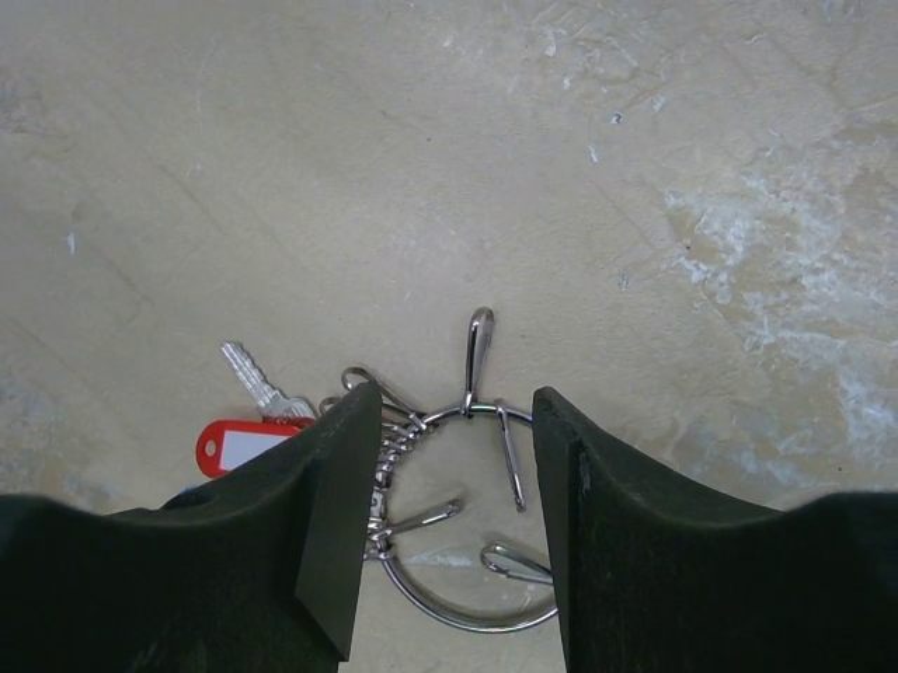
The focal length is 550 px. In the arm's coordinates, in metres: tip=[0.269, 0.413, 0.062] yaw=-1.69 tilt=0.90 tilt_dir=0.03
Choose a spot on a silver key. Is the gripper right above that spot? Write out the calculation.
Silver key: pixel (272, 403)
Going straight down, the gripper lands at: (480, 387)
Offset right in the image ~ -0.081 m
Offset up in the image ~ -0.007 m
Image right, in the arm's axes = (cos(yaw), sin(yaw)) = (cos(-1.69), sin(-1.69)) = (-0.119, -0.993)
Image up, in the arm's axes = (-sin(yaw), cos(yaw)) = (0.993, -0.119)
Move = offset right * image right + offset up * image up = -0.081 * (-0.119, -0.993) + (-0.007) * (0.993, -0.119) = (0.003, 0.081) m
Target = tip + move = (0.269, 0.413) + (0.003, 0.081) = (0.272, 0.494) m
Length of the move = sqrt(0.003**2 + 0.081**2) = 0.081 m
Lined up (within 0.02 m)? 0.081 >= 0.02, so no
